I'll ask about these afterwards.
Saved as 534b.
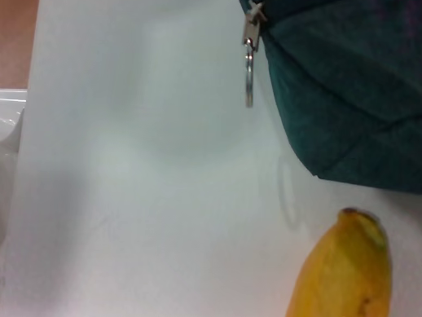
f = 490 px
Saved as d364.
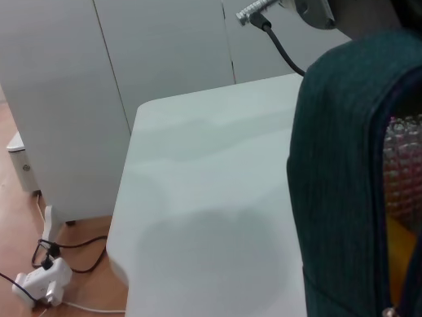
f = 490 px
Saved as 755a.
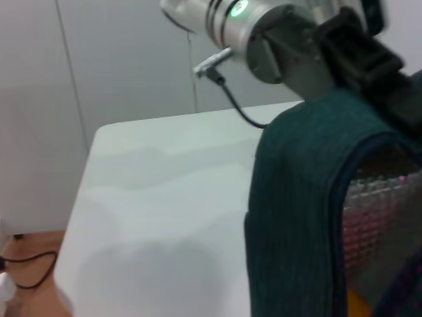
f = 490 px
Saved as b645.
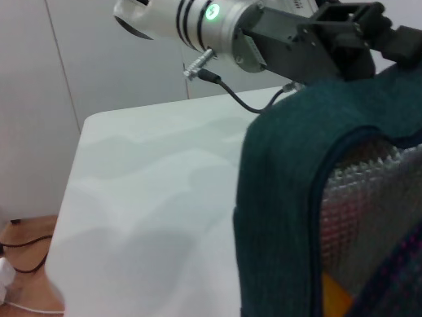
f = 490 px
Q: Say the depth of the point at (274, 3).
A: 55.5 cm.
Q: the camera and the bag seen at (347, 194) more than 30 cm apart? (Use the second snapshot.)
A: No.
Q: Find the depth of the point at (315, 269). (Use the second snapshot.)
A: 21.0 cm.
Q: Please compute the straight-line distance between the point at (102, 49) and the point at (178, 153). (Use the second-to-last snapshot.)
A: 95.5 cm.
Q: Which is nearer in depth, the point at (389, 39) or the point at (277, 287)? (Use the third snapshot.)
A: The point at (277, 287).
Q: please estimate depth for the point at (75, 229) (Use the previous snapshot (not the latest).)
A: 48.5 cm.
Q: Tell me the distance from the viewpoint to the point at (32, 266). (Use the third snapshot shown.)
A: 175.8 cm.
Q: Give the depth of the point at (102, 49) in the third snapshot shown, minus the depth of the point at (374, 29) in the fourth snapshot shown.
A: 118.2 cm.
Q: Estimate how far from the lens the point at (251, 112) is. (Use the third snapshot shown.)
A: 76.6 cm.
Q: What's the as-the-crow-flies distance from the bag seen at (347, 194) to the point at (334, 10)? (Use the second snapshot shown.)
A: 16.7 cm.
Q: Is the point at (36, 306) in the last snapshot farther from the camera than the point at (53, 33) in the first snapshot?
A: Yes.
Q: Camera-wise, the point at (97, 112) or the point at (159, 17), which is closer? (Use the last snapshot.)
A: The point at (159, 17).
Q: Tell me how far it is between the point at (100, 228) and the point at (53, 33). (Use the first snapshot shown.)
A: 10.2 cm.
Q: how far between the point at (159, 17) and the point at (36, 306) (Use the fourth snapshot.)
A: 131.9 cm.
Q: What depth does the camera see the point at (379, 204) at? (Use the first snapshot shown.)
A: 22.9 cm.
